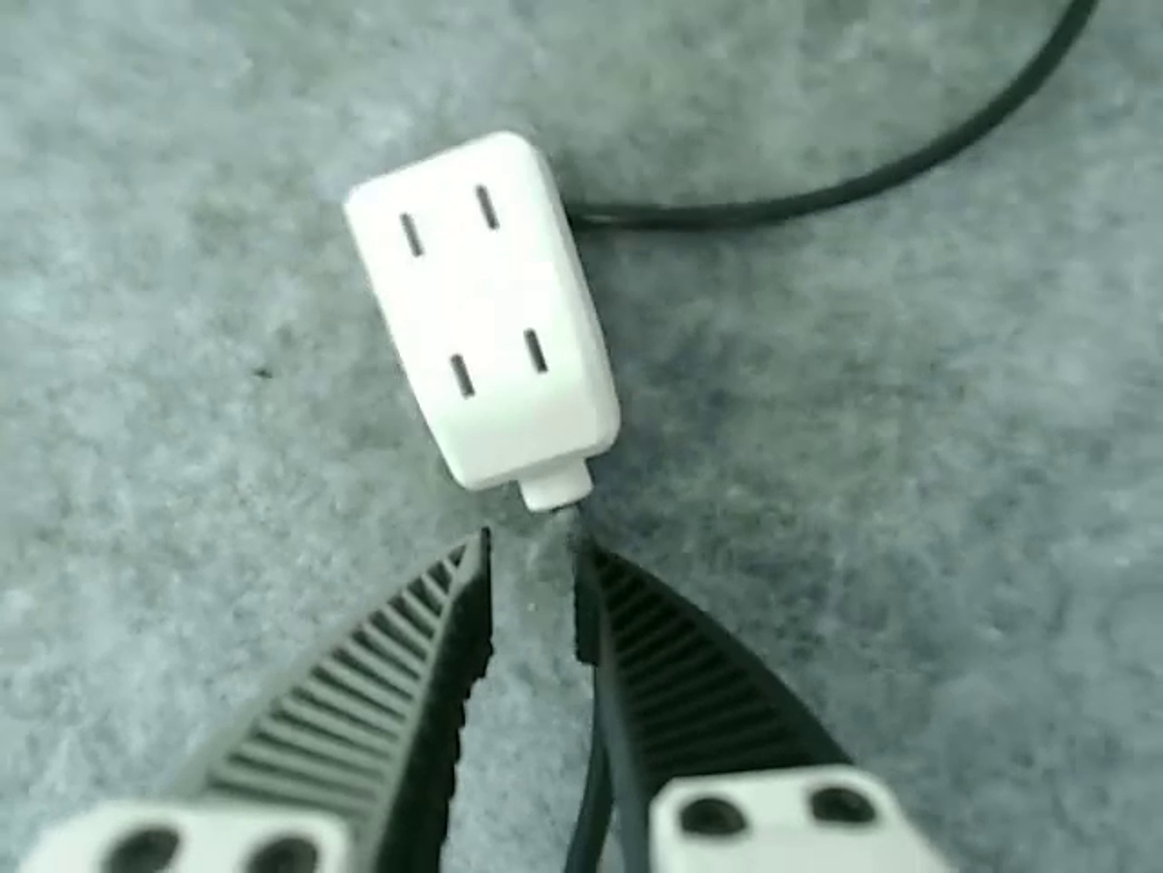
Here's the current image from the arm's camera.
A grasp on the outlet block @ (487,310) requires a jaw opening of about thirty-one millimetres.
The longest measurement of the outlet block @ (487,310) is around fifty-eight millimetres.
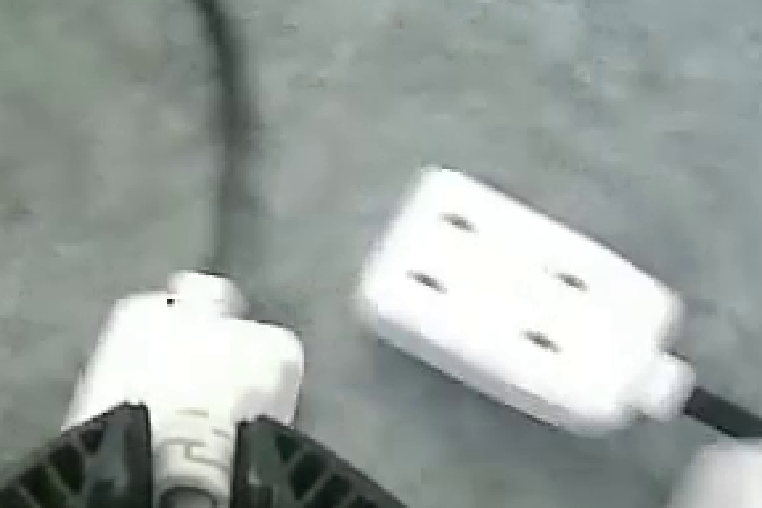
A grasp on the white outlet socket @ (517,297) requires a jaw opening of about thirty-three millimetres.
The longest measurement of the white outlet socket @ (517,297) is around sixty millimetres.
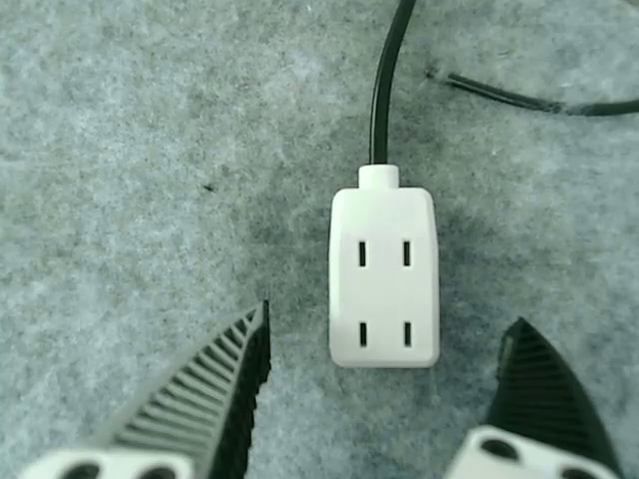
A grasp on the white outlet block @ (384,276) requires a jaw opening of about twenty-seven millimetres.
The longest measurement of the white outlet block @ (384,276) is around fifty-two millimetres.
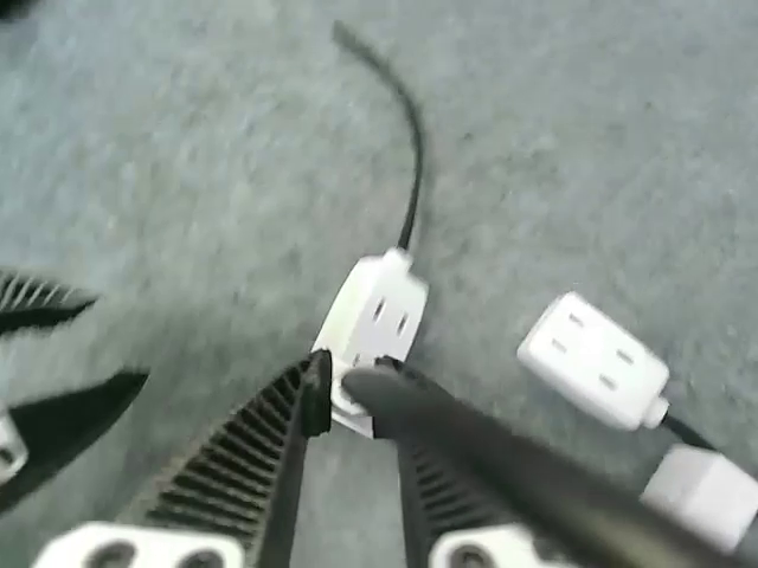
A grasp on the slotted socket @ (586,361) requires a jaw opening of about thirty-four millimetres.
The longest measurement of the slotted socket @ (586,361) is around fifty-seven millimetres.
